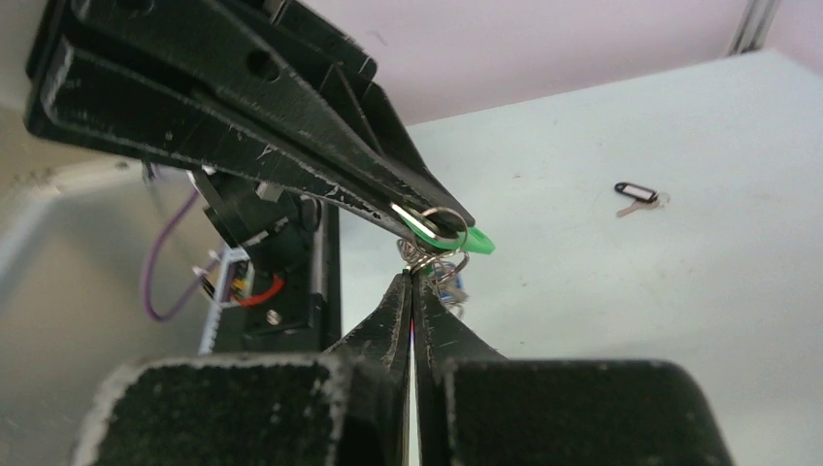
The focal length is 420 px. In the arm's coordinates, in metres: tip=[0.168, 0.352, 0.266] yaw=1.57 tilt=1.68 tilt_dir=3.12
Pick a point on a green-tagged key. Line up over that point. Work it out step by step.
Green-tagged key: at (476, 241)
Where the gripper would land: (413, 282)
Offset right in the image ≈ 0.024 m
Offset up in the image ≈ 0.009 m
Image right, in the arm's axes = (cos(yaw), sin(yaw)) = (cos(1.57), sin(1.57)) = (0.001, 1.000)
Image up, in the arm's axes = (-sin(yaw), cos(yaw)) = (-1.000, 0.001)
Move = offset right × image right + offset up × image up = 0.024 × (0.001, 1.000) + 0.009 × (-1.000, 0.001) = (-0.009, 0.024) m
Target = tip + move = (0.168, 0.352) + (-0.009, 0.024) = (0.159, 0.376) m
Distance to move = √((-0.009)² + 0.024²) = 0.026 m
Lined up before moving (within 0.02 m)? 0.026 ≥ 0.02, so no
